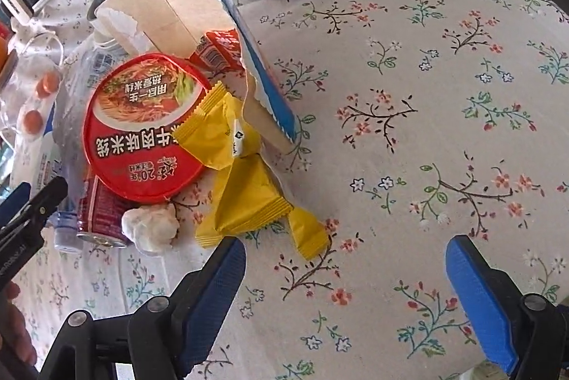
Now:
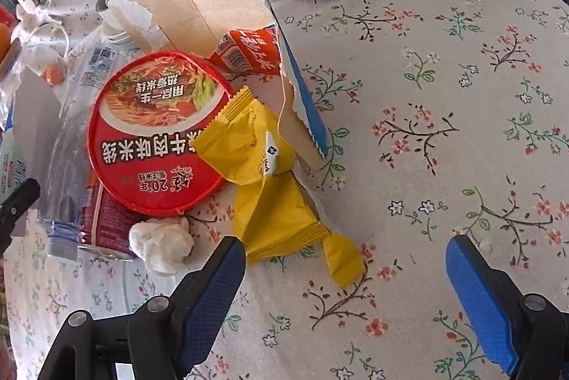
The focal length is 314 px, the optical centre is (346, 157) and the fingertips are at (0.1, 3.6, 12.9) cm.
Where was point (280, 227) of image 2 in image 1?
[249, 204]
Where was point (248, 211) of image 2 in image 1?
[221, 191]
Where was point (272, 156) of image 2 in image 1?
[239, 140]
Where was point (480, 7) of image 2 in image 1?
out of view
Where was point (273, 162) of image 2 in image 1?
[240, 145]
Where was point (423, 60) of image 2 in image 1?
[385, 48]
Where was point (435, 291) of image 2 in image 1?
[395, 261]
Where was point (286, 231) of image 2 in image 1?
[254, 207]
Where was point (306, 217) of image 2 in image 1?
[270, 194]
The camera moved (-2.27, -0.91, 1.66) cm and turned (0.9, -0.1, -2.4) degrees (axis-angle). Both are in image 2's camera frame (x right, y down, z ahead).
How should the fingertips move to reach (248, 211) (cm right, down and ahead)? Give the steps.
Match in image 1: (221, 191)
Lens distortion: too large to triangulate
Estimated depth: about 16.7 cm
Right of the camera: about -5.5 cm
Down from the camera: about 3.0 cm
From the fingertips = (right, down, depth) - fingertips = (-5.5, 3.0, 16.7) - (0.1, 3.6, 12.9) = (-5.6, -0.6, 3.8) cm
Between the fingers? no
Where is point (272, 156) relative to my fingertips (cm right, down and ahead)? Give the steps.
Match in image 1: (239, 140)
Lens distortion: too large to triangulate
Estimated depth: about 15.2 cm
Right of the camera = (x - centre x) * depth / focal length = (272 - 346) * 15.2 / 314 = -3.6 cm
Down from the camera = (y - centre y) * depth / focal length = (156 - 157) * 15.2 / 314 = 0.0 cm
From the fingertips = (right, down, depth) - fingertips = (-3.6, 0.0, 15.2) - (0.1, 3.6, 12.9) = (-3.7, -3.6, 2.3) cm
Between the fingers? no
